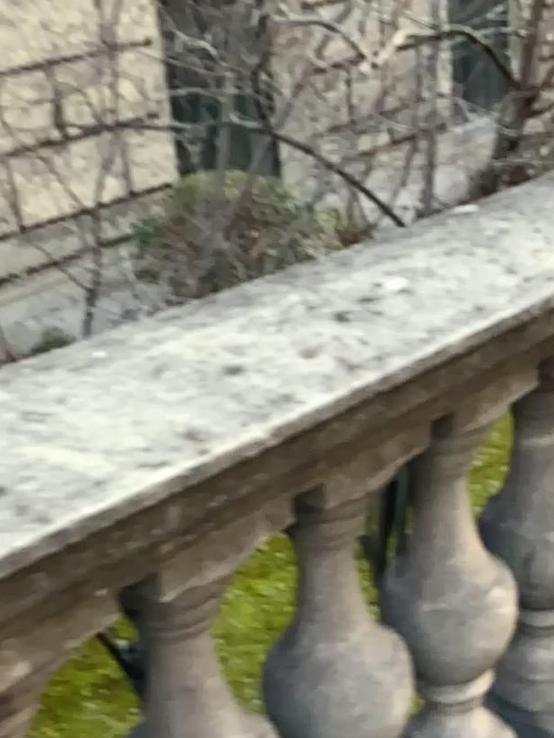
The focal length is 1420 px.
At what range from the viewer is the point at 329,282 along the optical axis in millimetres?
1709

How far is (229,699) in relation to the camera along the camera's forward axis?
2.00 meters

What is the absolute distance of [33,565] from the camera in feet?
3.82

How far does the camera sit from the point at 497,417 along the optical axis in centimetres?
202

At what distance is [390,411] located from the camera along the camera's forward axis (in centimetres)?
159

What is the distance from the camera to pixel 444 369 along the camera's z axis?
5.22 feet

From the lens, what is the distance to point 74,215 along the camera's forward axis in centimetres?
268

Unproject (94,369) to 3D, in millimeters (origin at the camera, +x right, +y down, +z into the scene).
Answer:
(-180, 2, 1438)

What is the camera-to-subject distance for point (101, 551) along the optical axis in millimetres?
1269

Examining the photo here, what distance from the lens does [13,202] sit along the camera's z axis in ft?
8.57
